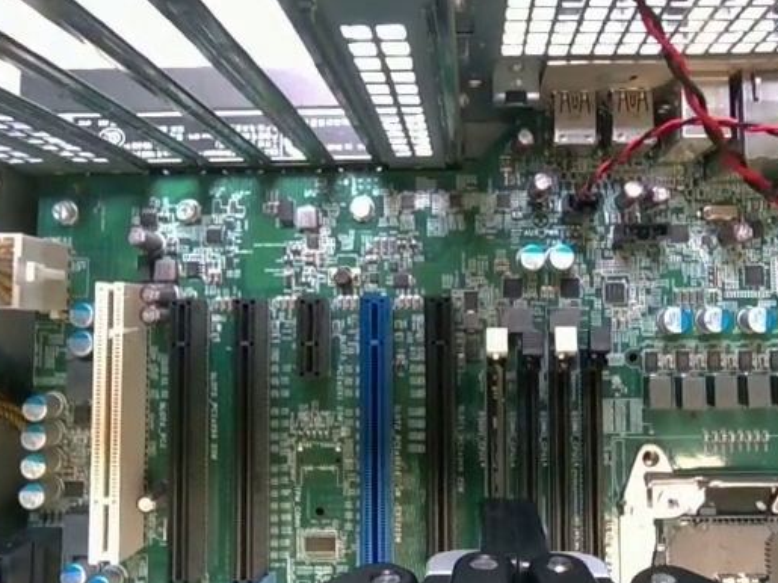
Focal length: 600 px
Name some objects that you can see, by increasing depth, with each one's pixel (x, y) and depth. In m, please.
- white expansion slot: [120, 348]; 0.182 m
- black memory slot: [440, 360]; 0.186 m
- black expansion slot: [250, 396]; 0.186 m
- silver capacitor: [37, 437]; 0.187 m
- blue expansion slot: [376, 410]; 0.187 m
- silver capacitor: [46, 493]; 0.188 m
- black memory slot: [529, 366]; 0.188 m
- black memory slot: [561, 493]; 0.188 m
- black memory slot: [592, 434]; 0.189 m
- black expansion slot: [313, 313]; 0.190 m
- silver capacitor: [52, 404]; 0.190 m
- silver capacitor: [147, 240]; 0.191 m
- black memory slot: [496, 468]; 0.191 m

